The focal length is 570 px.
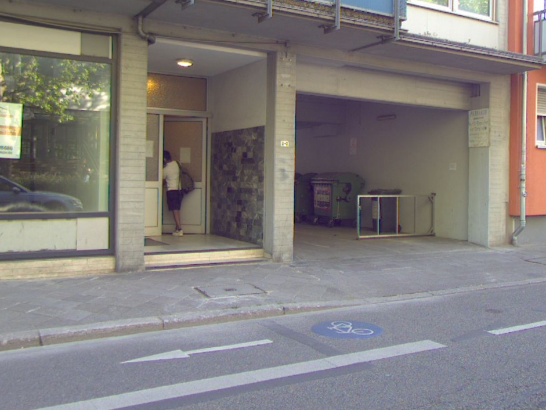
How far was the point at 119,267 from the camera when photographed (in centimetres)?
825

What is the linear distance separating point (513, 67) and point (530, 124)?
55.4 inches

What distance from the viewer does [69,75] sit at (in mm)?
9639

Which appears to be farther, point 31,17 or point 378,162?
point 378,162

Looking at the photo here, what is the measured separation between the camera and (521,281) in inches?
342

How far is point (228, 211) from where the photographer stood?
10.6m

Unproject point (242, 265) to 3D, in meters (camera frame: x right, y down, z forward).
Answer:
(-0.46, 0.87, 8.62)

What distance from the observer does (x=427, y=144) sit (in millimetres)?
13701

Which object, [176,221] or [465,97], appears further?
[465,97]

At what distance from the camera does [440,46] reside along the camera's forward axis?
32.8 feet

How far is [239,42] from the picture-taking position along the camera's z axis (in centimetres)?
902

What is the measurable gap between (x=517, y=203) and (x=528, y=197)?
60 cm

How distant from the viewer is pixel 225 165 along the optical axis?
10.9m

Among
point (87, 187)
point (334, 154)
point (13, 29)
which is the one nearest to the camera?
point (13, 29)

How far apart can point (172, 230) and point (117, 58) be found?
3948 millimetres

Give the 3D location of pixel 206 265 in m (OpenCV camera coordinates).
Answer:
(-1.00, 0.86, 8.64)

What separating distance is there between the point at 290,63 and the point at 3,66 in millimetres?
4544

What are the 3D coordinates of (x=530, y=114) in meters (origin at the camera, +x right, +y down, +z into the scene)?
(5.67, -1.91, 12.48)

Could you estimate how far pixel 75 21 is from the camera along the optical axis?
25.7 ft

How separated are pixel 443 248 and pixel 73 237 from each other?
6890 mm

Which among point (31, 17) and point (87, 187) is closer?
point (31, 17)

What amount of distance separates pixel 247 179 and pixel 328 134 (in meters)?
7.60

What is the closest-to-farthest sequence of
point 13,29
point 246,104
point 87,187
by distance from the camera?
point 13,29 < point 87,187 < point 246,104
